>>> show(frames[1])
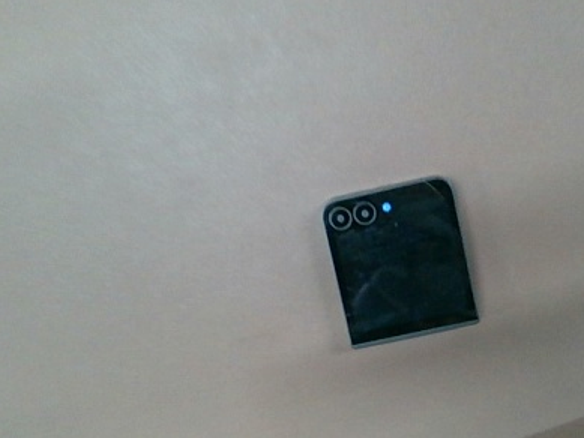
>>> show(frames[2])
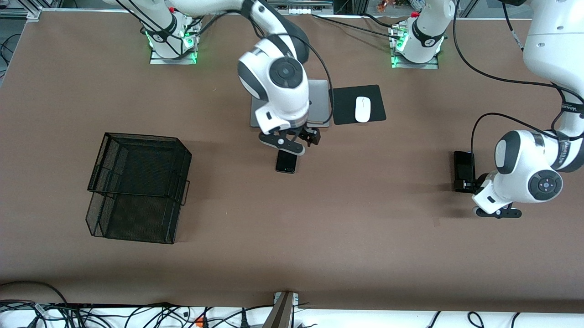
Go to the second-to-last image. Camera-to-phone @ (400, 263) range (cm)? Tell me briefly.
30.8 cm.
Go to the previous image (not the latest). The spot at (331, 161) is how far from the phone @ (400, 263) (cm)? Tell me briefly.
roughly 6.6 cm
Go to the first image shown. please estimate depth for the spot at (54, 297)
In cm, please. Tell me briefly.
Maybe 34.5 cm.
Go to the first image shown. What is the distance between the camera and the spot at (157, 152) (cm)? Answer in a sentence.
The camera is 32.8 cm from the spot at (157, 152).
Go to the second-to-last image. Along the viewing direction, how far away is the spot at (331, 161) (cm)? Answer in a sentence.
That's 31.5 cm.
